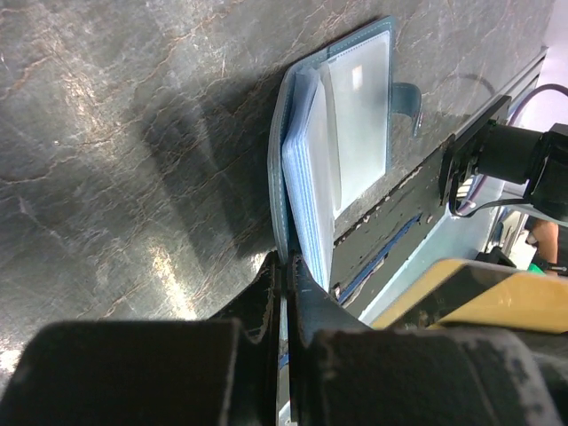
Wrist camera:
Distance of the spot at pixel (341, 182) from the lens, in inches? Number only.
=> 8.7
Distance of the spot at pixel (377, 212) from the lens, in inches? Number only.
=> 11.4
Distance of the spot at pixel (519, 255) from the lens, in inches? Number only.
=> 47.8
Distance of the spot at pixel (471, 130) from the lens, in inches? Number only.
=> 15.8
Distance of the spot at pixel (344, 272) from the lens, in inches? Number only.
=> 11.2
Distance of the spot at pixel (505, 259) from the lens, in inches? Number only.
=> 30.5
